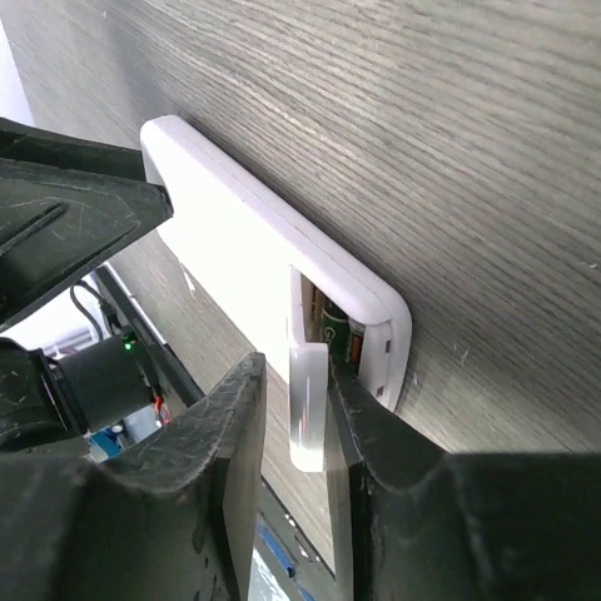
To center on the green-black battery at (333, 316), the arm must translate right.
